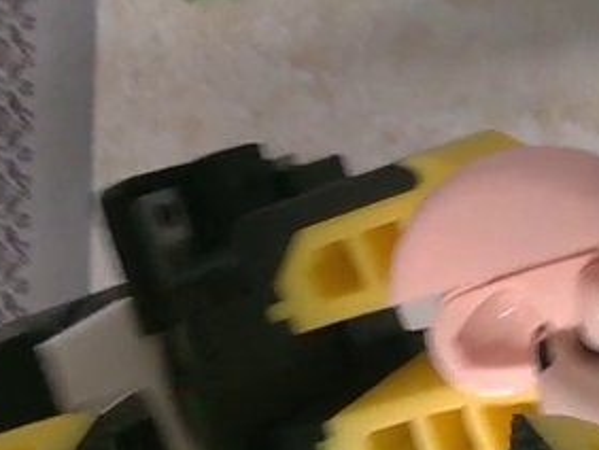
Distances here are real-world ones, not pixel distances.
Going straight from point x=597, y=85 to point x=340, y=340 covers 0.207 metres.
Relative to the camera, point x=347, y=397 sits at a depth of 0.176 metres.
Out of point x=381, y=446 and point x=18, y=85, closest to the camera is point x=381, y=446.
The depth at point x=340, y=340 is 0.198 metres.
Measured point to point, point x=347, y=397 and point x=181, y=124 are 0.461 metres apart.
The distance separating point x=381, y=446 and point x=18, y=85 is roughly 0.658 metres.
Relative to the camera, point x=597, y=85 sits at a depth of 0.347 metres.
